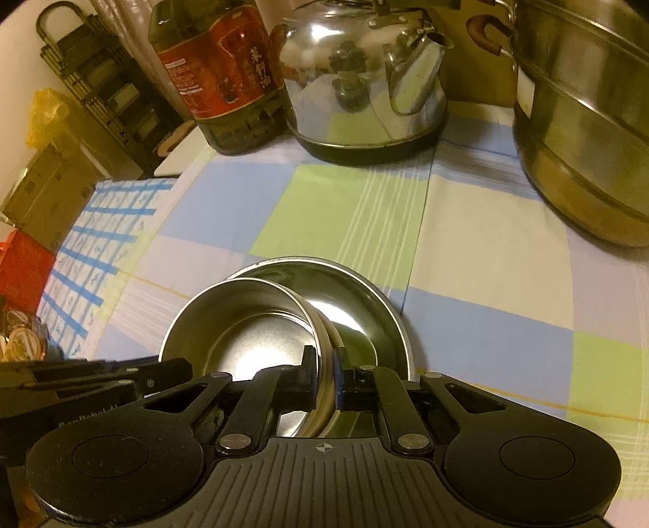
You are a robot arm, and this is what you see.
Prompt: Given the bowl at (243, 325) and the plate at (365, 300), return the one farther from the camera.
Response: Looks like the plate.

Prompt: Report the depth value at the spot at pixel (492, 477). In inches, please.
Response: 1.7 inches, roughly.

Prompt: Could you estimate how far the spot at pixel (524, 258) is from the camera (inches)?
Response: Around 9.8 inches.

Prompt: Tell me the distance from the viewpoint to the spot at pixel (223, 275). In inches, please.
Response: Roughly 12.9 inches.

Prompt: What depth would a depth sensor at the camera report for the spot at pixel (484, 53) (inches)?
Response: Close to 11.7 inches.

Prompt: Is the spot at pixel (206, 178) located more distant from the camera compared to the spot at pixel (203, 241)?
Response: yes

Prompt: What is the distance between the camera and the spot at pixel (112, 74) (inches)?
Response: Somewhere near 49.8 inches.

